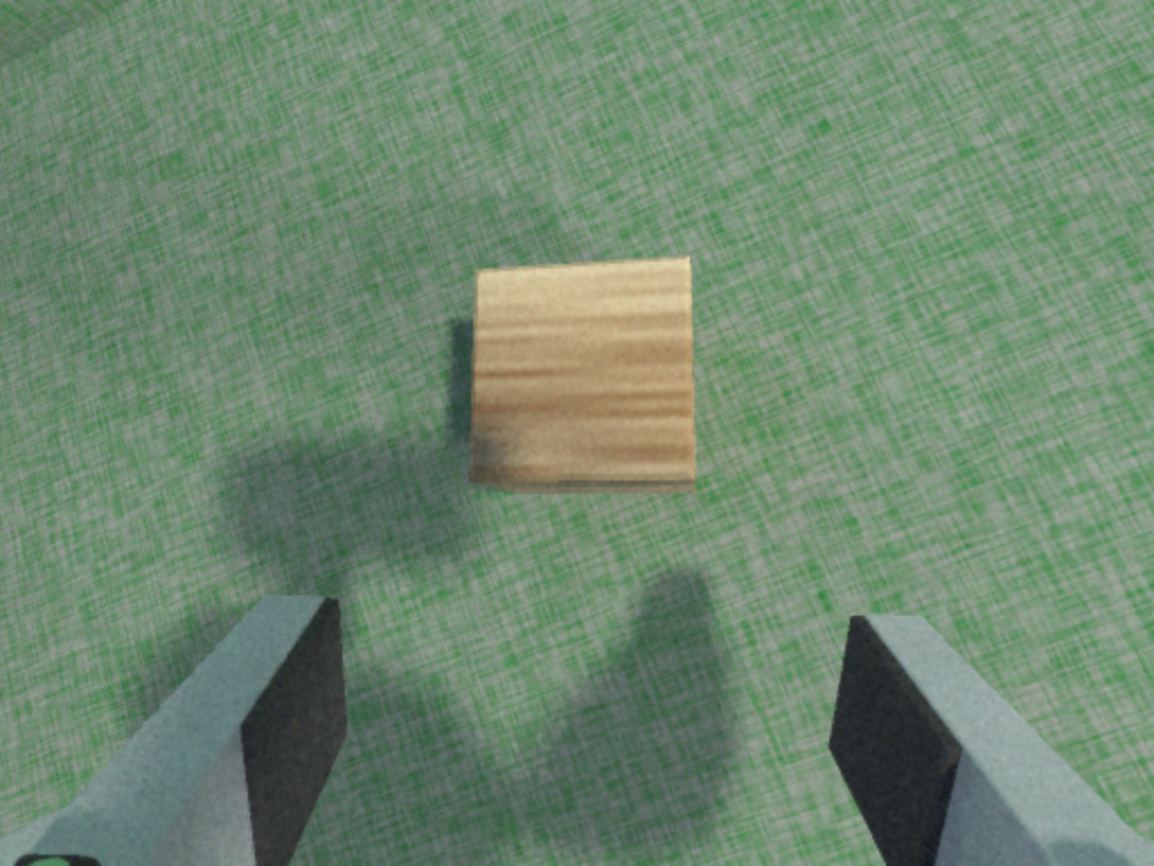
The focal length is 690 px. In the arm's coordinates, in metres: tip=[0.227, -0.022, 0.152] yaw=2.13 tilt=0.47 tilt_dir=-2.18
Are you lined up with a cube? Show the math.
Cube: pixel (584, 377)
Spot straight below the gripper: (635, 619)
Error right in the image ≈ -0.008 m
Error up in the image ≈ 0.052 m
Image right, in the arm's axes = (cos(yaw), sin(yaw)) = (cos(2.13), sin(2.13)) = (-0.531, 0.848)
Image up, in the arm's axes = (-sin(yaw), cos(yaw)) = (-0.848, -0.531)
Move = error right × image right + error up × image up = -0.008 × (-0.531, 0.848) + 0.052 × (-0.848, -0.531) = (-0.040, -0.034) m
Target = tip + move = (0.227, -0.022) + (-0.040, -0.034) = (0.187, -0.056) m
Distance to move = √((-0.040)² + (-0.034)²) = 0.052 m
Lined up (within 0.02 m)? 0.052 ≥ 0.02, so no
